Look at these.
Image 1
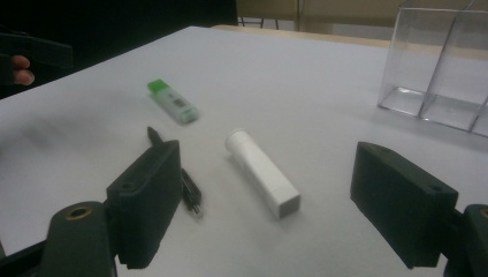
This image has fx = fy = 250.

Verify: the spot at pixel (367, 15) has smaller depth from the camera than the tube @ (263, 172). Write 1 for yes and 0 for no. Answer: 0
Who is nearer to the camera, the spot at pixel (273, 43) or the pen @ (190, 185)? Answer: pen @ (190, 185)
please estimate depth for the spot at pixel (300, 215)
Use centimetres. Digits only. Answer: 18.7
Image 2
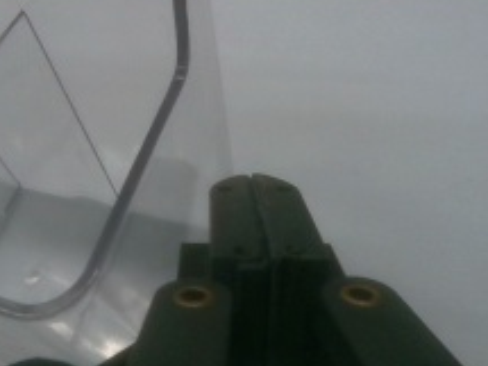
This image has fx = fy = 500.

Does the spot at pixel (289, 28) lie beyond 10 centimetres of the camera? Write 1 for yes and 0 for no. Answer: 1
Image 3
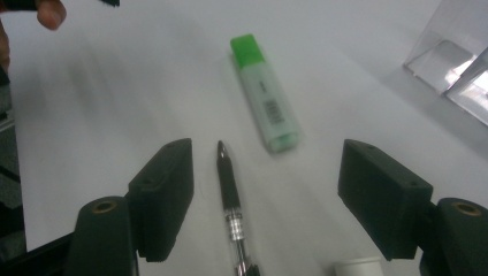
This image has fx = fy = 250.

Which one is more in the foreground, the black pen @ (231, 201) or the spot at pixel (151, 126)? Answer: black pen @ (231, 201)
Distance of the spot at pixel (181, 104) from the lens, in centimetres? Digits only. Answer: 22.9
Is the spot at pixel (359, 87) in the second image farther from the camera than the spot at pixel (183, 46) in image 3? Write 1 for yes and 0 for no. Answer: 0
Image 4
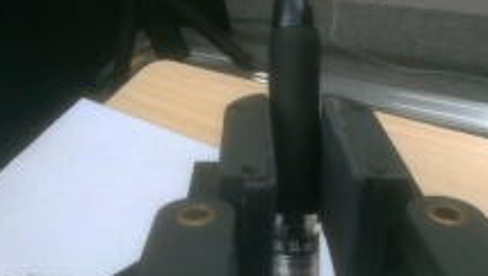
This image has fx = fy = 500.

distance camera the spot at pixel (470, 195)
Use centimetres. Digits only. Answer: 34.3
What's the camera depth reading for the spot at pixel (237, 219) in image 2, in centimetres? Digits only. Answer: 9.0
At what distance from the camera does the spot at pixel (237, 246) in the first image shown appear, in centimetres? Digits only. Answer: 17.4
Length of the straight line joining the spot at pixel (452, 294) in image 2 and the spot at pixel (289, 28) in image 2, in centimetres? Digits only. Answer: 13.1
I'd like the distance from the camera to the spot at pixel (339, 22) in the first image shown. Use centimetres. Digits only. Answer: 161.0
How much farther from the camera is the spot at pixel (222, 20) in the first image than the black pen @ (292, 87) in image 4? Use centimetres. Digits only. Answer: 144.7
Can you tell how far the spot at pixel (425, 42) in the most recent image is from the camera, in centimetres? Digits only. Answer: 146.1
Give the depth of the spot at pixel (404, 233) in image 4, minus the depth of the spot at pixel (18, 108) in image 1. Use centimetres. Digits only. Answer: -32.5
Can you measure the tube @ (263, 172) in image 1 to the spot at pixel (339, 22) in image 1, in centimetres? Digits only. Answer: 172.2
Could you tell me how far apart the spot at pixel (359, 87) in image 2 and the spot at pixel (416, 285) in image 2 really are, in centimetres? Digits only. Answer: 8.3
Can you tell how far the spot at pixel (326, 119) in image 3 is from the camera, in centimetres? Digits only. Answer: 20.7
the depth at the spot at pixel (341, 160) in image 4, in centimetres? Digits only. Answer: 7.7
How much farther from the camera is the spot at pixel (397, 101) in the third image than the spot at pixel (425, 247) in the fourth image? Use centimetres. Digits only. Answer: 14.7
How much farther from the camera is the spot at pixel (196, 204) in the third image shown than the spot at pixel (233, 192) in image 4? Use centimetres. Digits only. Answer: 11.3
